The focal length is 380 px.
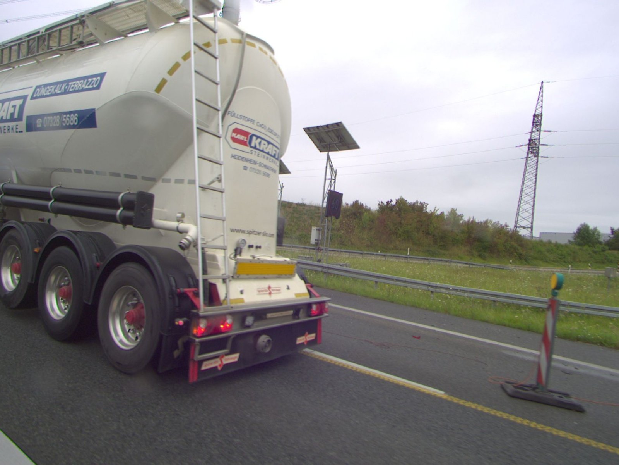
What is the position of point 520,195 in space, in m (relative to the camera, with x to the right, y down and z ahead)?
(42.16, -6.96, 75.76)

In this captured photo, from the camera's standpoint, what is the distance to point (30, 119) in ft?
16.2

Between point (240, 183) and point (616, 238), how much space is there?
93.1 metres

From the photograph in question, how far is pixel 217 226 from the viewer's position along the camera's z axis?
3.57 meters

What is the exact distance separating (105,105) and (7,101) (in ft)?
8.06

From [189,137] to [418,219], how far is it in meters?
47.3

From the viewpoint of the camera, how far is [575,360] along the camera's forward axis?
677 centimetres

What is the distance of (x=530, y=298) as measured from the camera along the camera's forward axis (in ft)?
40.0

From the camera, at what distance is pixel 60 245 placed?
4.71m

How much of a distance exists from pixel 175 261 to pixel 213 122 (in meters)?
1.38

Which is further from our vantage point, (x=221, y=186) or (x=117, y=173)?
(x=117, y=173)

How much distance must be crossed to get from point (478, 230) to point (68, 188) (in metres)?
51.7

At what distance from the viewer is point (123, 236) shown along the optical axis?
15.6 ft

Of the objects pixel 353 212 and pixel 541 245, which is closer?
pixel 353 212

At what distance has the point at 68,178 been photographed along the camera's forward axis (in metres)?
4.88

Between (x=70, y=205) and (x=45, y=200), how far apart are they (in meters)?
0.74

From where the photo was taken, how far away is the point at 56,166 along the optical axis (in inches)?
191

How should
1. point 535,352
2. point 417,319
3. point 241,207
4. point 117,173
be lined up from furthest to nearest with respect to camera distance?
point 417,319 → point 535,352 → point 117,173 → point 241,207

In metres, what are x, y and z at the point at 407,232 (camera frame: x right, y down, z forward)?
(11.98, 0.04, 46.67)

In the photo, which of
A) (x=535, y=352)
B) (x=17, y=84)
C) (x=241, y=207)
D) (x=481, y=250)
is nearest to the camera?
(x=241, y=207)

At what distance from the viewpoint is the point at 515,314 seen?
11.2 meters

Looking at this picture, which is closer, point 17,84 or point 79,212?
point 79,212

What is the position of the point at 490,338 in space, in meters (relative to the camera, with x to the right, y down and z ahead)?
(3.75, 2.10, 7.79)
